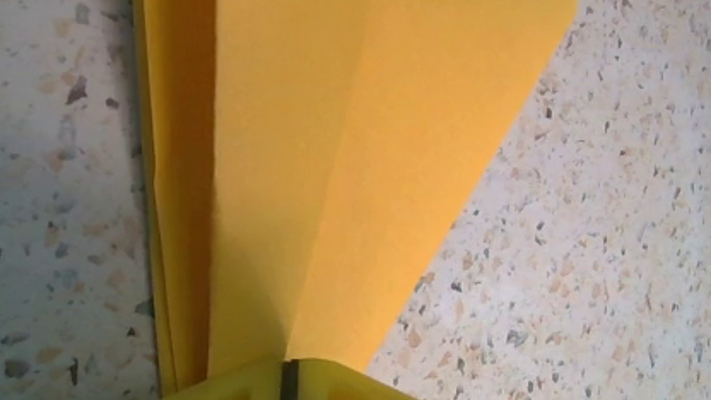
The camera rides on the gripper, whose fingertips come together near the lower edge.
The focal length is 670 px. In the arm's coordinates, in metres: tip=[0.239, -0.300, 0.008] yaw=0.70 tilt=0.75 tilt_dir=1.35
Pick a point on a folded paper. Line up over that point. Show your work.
Folded paper: pixel (381, 0)
Where the gripper would land: (275, 390)
Error right in the image: about 0.018 m
Error up in the image: about 0.058 m
Image right, in the arm's axes = (cos(yaw), sin(yaw)) = (cos(0.70), sin(0.70)) = (0.765, 0.644)
Image up, in the arm's axes = (-sin(yaw), cos(yaw)) = (-0.644, 0.765)
Move = error right * image right + error up * image up = 0.018 * (0.765, 0.644) + 0.058 * (-0.644, 0.765) = (-0.024, 0.056) m
New position = tip + move = (0.239, -0.300) + (-0.024, 0.056) = (0.215, -0.244) m
Distance to move = sqrt((-0.024)^2 + 0.056^2) = 0.061 m
Lined up before the move (within 0.02 m)? 0.061 >= 0.02, so no
